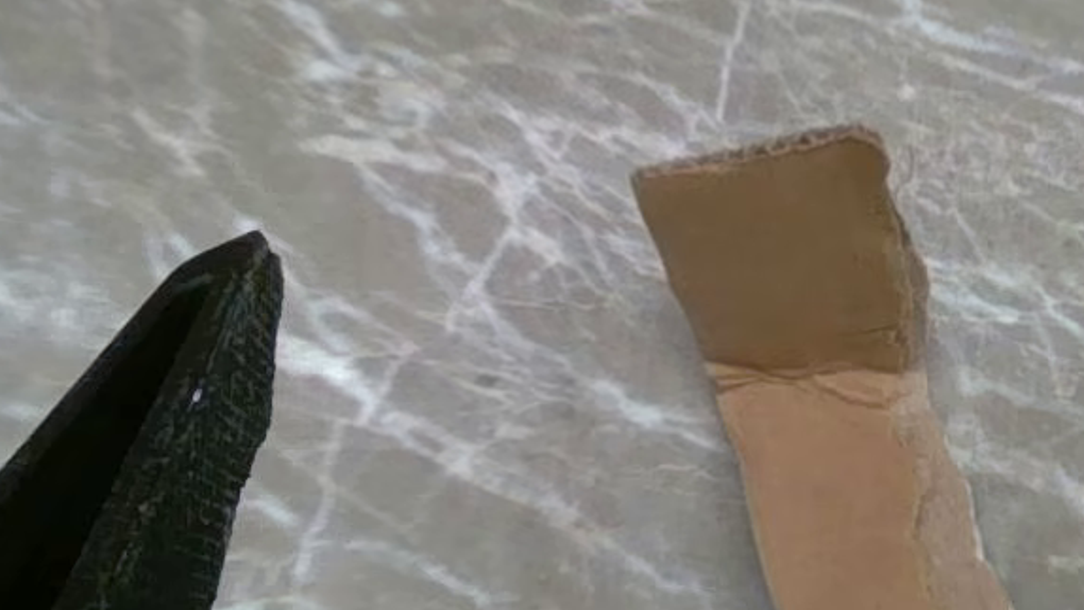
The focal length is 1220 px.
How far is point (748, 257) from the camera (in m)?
0.20
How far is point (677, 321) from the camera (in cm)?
25.5
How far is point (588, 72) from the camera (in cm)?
28.7
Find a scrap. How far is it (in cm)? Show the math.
Pixel: (848, 467)
Opposite edges: (744, 496), (943, 435)
Apparent size = √((943 − 744)² + (496 − 435)²) = 208 px
True size ≈ 4.0 cm
Distance from the camera = focal length × true size ÷ apparent size = 1220 × 4.0 ÷ 208 = 23.5 cm
